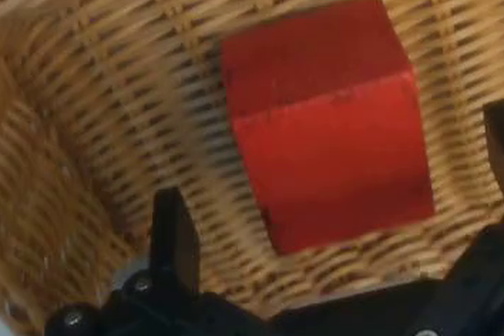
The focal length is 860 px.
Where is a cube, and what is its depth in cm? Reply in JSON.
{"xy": [329, 121], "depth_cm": 22.5}
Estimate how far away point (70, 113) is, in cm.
28.0
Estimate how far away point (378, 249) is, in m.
0.322
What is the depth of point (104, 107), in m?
0.279
